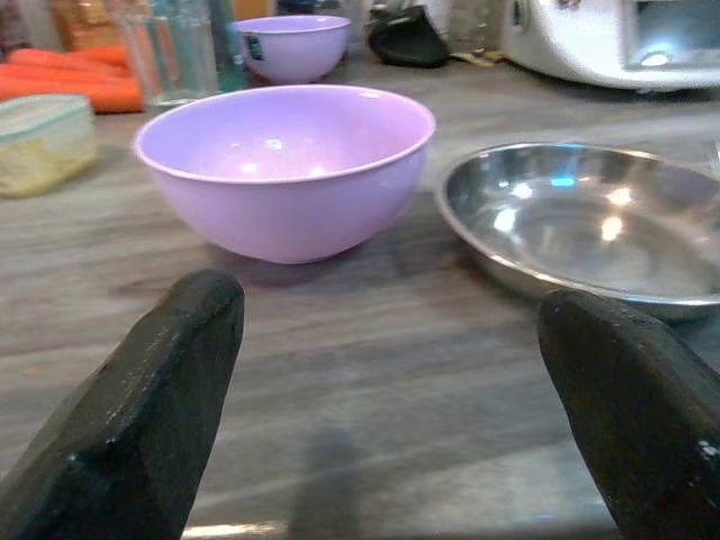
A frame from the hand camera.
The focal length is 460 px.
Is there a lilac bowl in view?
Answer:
Yes.
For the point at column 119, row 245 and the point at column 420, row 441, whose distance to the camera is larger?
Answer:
point at column 119, row 245
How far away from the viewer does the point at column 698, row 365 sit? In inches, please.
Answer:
2.6
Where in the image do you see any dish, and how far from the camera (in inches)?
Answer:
column 584, row 221, 9.1 in
